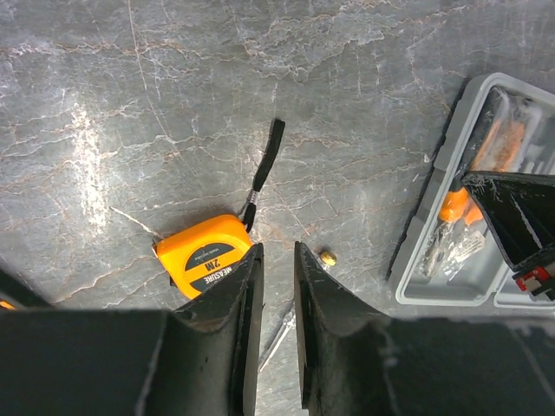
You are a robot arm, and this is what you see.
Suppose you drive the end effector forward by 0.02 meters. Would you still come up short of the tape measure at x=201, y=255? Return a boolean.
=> True
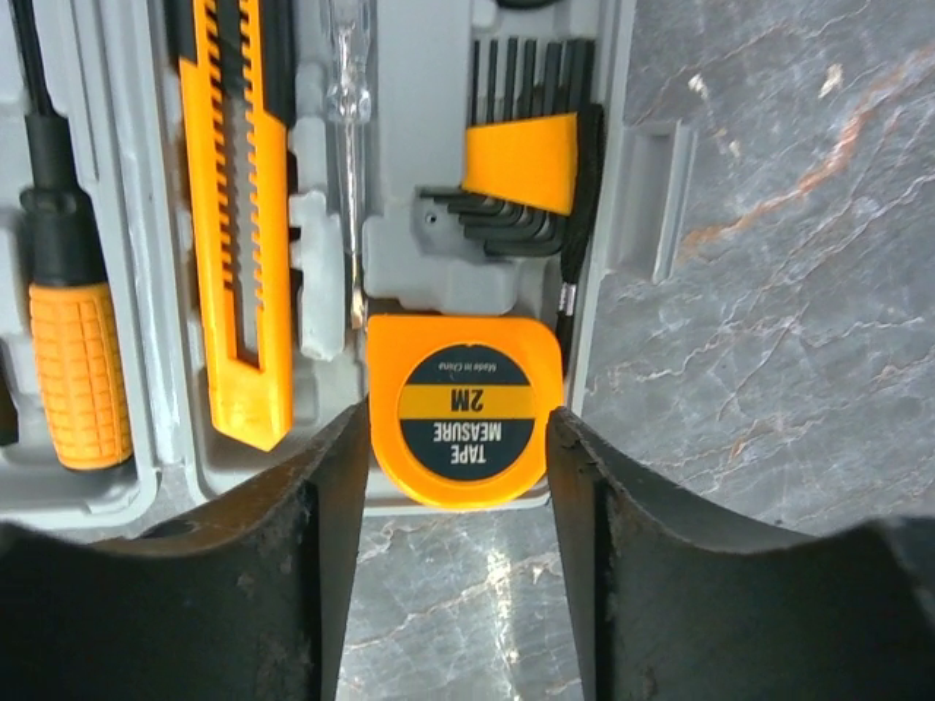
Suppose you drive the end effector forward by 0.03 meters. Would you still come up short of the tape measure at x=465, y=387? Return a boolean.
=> False
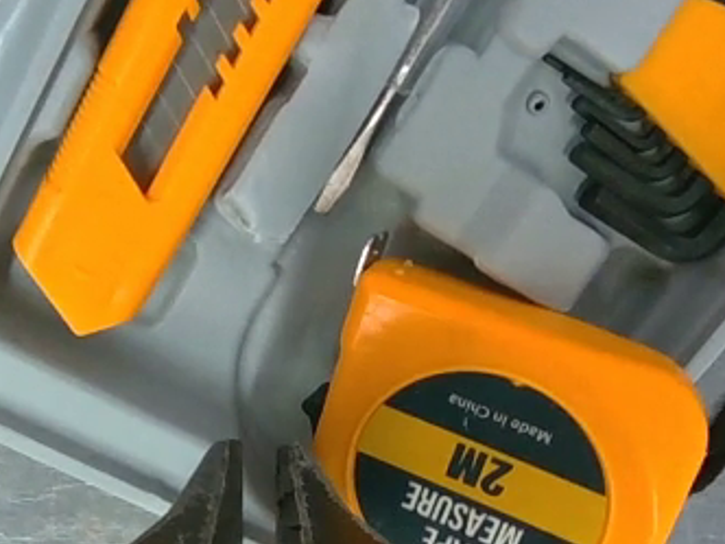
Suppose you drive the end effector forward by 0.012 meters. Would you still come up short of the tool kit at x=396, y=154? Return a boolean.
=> True
